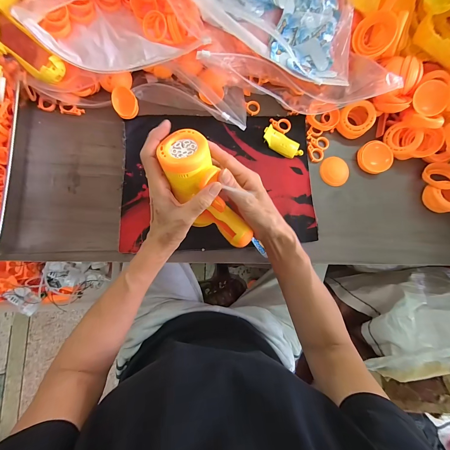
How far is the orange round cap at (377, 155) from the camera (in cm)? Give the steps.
Edges: (356, 157), (393, 157)
Real size ~ 6.8 cm
Size in pixels = 393 - 356 = 37 px
Focal length ~ 230 px
Depth = focal length * real size / size in pixels = 230 * 6.8 / 37 = 42.3 cm
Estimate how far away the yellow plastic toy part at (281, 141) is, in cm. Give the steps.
Edges: (264, 129), (302, 155)
Real size ~ 8.0 cm
Size in pixels = sqrt((302 - 264)**2 + (155 - 129)**2) = 46 px
Depth = focal length * real size / size in pixels = 230 * 8.0 / 46 = 40.0 cm
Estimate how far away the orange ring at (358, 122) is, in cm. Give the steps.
Edges: (338, 119), (376, 119)
Real size ~ 6.9 cm
Size in pixels = 376 - 338 = 38 px
Depth = focal length * real size / size in pixels = 230 * 6.9 / 38 = 41.8 cm
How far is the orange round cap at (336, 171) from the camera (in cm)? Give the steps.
Edges: (334, 156), (334, 187)
Real size ~ 5.6 cm
Size in pixels = 187 - 156 = 31 px
Depth = focal length * real size / size in pixels = 230 * 5.6 / 31 = 41.5 cm
